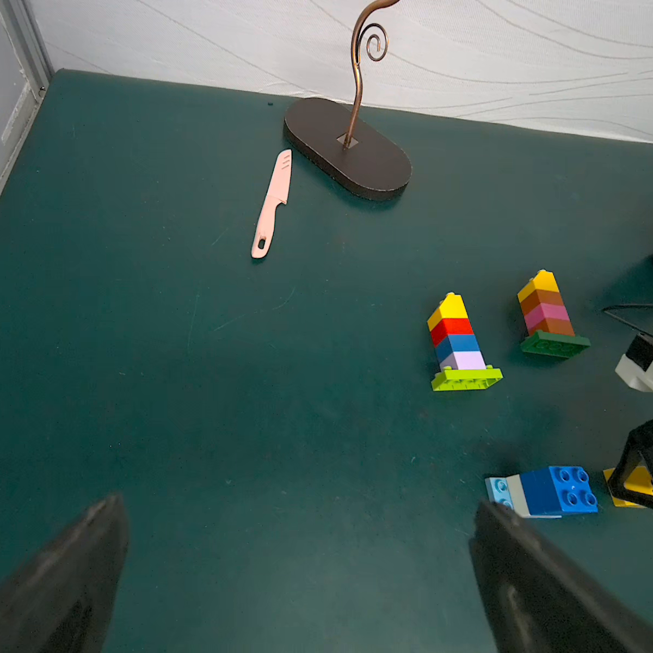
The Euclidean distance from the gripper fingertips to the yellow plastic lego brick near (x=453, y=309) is 0.358 m.
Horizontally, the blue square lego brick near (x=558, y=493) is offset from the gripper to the right.
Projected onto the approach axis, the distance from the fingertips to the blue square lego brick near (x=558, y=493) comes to 0.141 m.
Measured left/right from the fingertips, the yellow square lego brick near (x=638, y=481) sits 0.299 m right.
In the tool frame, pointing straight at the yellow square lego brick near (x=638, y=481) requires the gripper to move down.
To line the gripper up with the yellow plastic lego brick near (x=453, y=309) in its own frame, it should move 0.170 m right and 0.088 m down.
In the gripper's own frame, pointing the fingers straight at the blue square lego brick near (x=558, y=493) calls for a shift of 0.209 m right and 0.165 m down.
